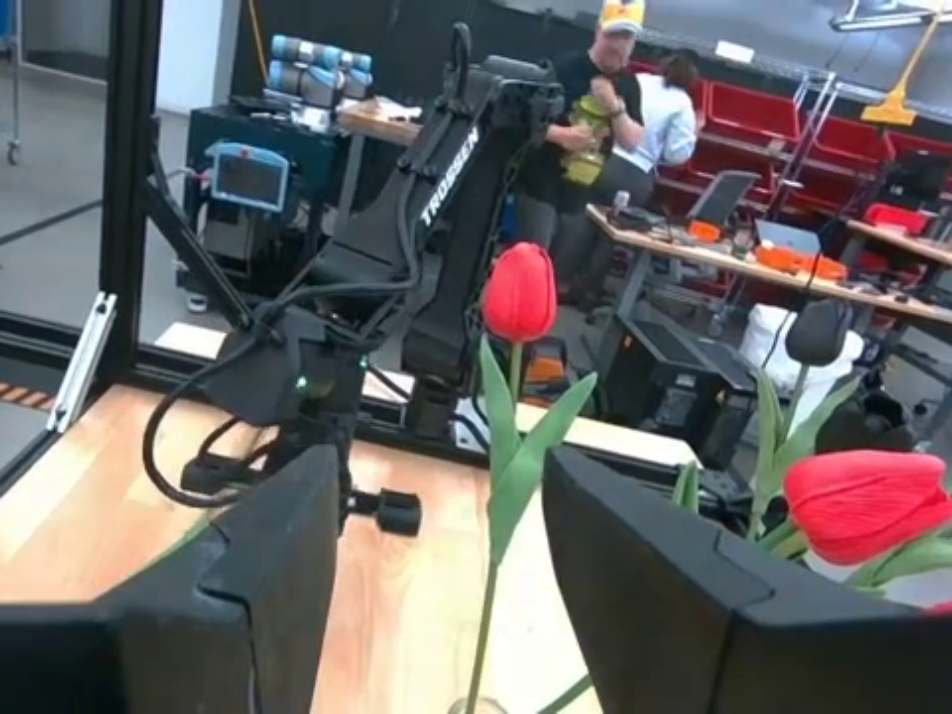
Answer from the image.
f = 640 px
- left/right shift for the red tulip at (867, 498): 14.0 cm to the right.
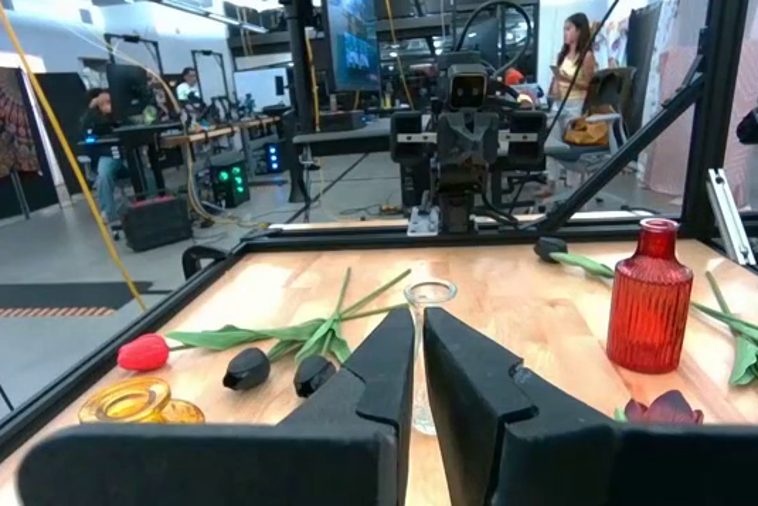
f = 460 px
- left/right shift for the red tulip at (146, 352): 23.6 cm to the left.
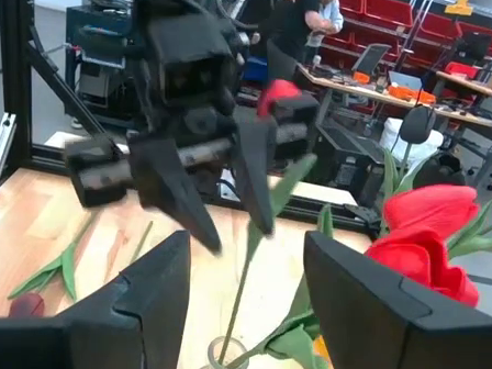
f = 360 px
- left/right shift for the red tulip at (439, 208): 11.2 cm to the right.
